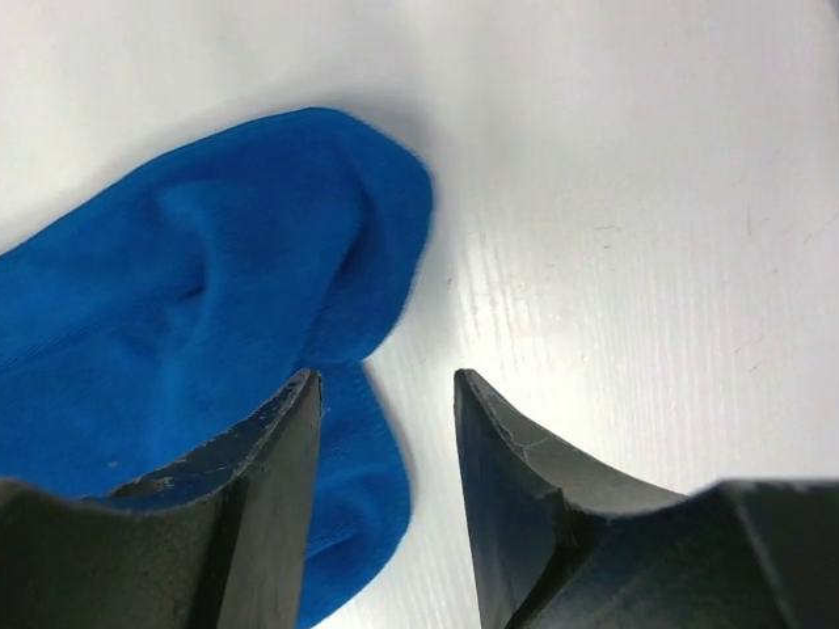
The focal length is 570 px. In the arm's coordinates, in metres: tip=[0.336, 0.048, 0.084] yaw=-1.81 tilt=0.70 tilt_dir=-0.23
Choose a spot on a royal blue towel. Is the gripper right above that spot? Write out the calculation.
Royal blue towel: at (49, 374)
Where the gripper would land: (389, 328)
Offset right in the image ~ -0.135 m
Offset up in the image ~ -0.020 m
Image right, in the arm's axes = (cos(yaw), sin(yaw)) = (cos(-1.81), sin(-1.81)) = (-0.237, -0.972)
Image up, in the arm's axes = (-sin(yaw), cos(yaw)) = (0.972, -0.237)
Move = offset right * image right + offset up * image up = -0.135 * (-0.237, -0.972) + (-0.020) * (0.972, -0.237) = (0.013, 0.136) m
Target = tip + move = (0.336, 0.048) + (0.013, 0.136) = (0.349, 0.184) m
Distance to move = sqrt(0.013**2 + 0.136**2) = 0.137 m
Lined up (within 0.02 m)? 0.137 >= 0.02, so no
